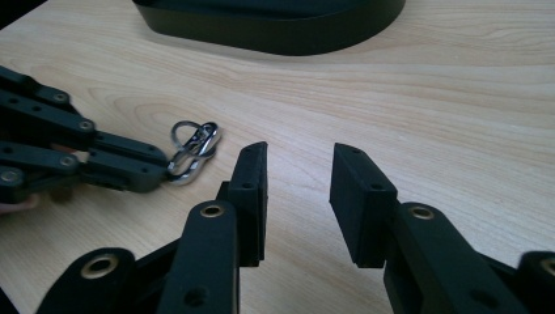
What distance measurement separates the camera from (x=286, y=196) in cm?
15.3

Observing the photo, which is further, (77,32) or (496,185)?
(77,32)

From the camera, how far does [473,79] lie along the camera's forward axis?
0.170 meters

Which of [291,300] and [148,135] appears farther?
[148,135]

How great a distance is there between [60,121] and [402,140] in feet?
0.610

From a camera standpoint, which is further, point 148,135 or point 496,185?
point 148,135

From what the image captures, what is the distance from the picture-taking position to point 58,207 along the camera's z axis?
0.186 metres

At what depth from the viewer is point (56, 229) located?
17.6cm

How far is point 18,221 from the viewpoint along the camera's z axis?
0.613ft

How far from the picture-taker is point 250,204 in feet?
0.231

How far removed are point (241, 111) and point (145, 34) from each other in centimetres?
18.9

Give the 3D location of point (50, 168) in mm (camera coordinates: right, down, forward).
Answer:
(-110, 5, 137)

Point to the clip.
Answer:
(193, 153)

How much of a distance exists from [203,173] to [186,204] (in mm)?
22

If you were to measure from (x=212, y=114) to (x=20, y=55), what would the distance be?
331 mm

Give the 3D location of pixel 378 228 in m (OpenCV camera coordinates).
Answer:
(0.027, 0.019, 0.075)

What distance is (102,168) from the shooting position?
15.4cm

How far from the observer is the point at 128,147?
0.169 m
